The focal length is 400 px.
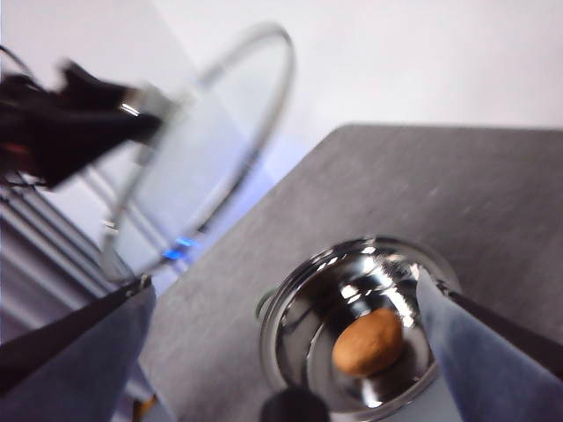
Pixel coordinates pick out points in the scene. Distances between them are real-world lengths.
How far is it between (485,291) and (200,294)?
0.55 metres

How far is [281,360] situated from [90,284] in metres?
1.24

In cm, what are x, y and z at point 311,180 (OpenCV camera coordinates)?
(5.7, -7.1, 96.2)

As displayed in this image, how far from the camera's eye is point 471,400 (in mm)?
103

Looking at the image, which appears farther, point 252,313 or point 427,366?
point 252,313

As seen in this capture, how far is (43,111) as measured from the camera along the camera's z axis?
1.058ft

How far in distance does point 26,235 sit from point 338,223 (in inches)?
44.41

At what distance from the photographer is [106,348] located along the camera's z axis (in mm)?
100

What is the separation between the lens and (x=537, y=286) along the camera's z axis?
505 mm

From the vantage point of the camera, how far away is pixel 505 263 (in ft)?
1.80

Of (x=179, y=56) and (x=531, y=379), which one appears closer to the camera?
(x=531, y=379)

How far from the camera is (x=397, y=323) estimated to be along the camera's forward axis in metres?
0.46

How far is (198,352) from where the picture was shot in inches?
28.11

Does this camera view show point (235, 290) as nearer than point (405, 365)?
No

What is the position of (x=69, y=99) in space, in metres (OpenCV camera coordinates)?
(-0.206, -0.104, 0.376)

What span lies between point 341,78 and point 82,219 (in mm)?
1036

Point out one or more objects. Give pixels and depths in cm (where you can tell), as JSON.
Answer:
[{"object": "potato", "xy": [369, 342], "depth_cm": 44.6}, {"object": "open steamer", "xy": [324, 309], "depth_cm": 55.5}, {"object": "lid", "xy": [208, 149]}]

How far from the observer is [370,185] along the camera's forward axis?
83.1 cm
